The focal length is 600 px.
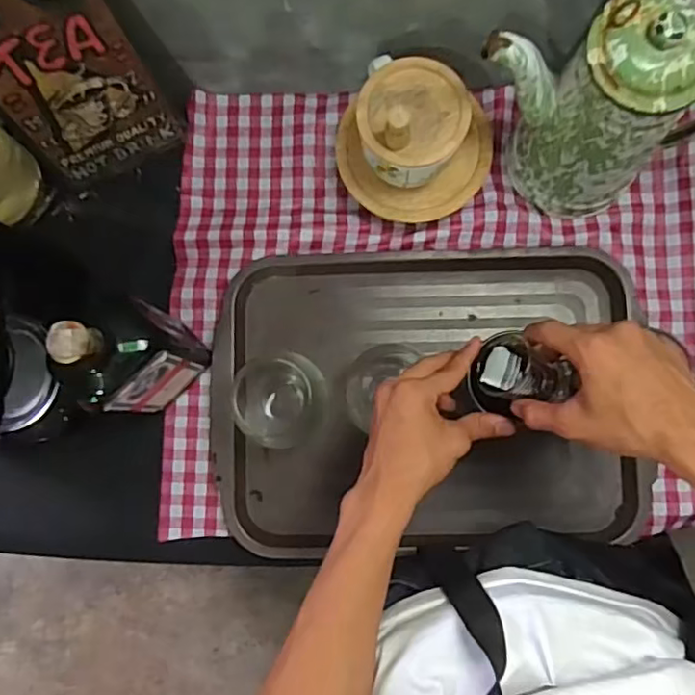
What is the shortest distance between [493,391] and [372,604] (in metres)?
0.18

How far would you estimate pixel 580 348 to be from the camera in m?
0.39

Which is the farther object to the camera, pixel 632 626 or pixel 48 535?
pixel 48 535

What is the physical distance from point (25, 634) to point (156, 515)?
35.31 inches

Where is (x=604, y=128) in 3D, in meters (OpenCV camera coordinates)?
(0.204, -0.174, 0.490)

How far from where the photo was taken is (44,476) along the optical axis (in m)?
0.59

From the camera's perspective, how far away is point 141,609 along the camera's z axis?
124.1cm

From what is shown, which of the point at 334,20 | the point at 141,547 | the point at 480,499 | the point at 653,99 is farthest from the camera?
the point at 480,499

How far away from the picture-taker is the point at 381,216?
24.25 inches

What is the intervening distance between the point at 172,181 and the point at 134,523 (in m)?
0.36

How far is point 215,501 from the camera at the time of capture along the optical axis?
0.62m

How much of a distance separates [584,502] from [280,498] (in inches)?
11.98

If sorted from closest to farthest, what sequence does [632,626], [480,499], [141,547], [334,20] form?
1. [632,626]
2. [334,20]
3. [141,547]
4. [480,499]

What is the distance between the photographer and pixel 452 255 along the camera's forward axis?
2.062 feet

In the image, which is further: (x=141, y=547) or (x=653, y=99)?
(x=141, y=547)

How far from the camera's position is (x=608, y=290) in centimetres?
61.7

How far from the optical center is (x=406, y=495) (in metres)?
0.42

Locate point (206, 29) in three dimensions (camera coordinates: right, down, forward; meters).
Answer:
(-0.129, -0.288, 0.555)

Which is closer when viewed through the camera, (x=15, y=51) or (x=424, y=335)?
(x=15, y=51)

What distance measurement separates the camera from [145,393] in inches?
20.55

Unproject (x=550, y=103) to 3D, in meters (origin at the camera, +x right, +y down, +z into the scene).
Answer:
(0.172, -0.207, 0.523)

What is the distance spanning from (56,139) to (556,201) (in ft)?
1.61

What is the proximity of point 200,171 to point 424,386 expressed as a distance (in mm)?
370
